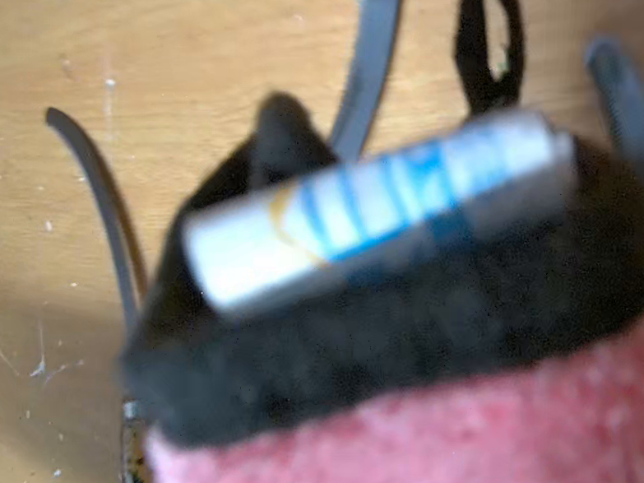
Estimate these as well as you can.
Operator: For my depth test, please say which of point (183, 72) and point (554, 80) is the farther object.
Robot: point (183, 72)
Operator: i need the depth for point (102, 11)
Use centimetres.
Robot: 31.6
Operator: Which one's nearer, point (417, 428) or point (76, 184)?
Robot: point (417, 428)
